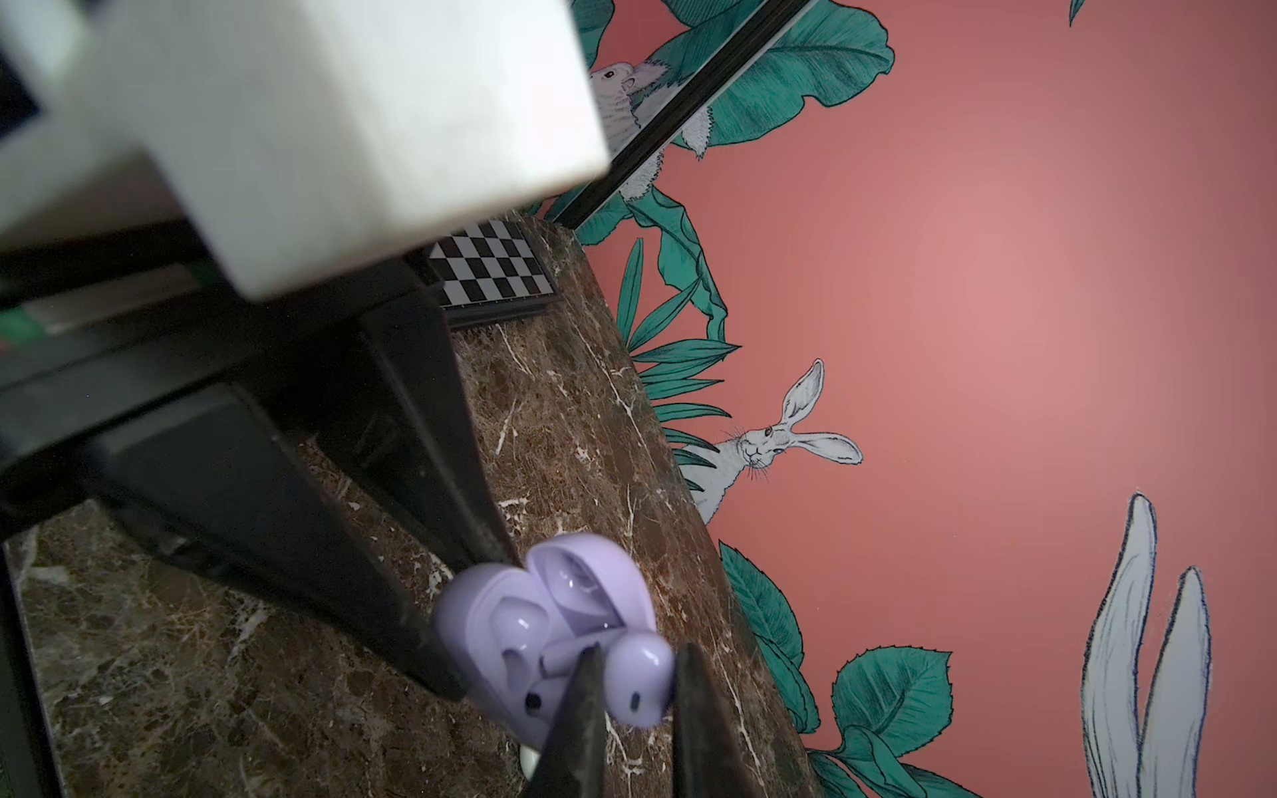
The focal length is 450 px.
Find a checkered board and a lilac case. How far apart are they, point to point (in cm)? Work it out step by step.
Checkered board: at (499, 286), depth: about 56.6 cm
Lilac case: at (516, 622), depth: about 10.0 cm
Offset in the image plane: about 23.8 cm
Depth offset = 56.6 - 10.0 = 46.6 cm
Total distance = sqrt(offset in the image plane^2 + depth offset^2) = sqrt(23.8^2 + 46.6^2) = 52.3 cm
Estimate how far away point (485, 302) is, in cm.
53.5
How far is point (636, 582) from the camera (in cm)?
10.9
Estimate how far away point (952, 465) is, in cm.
65.7
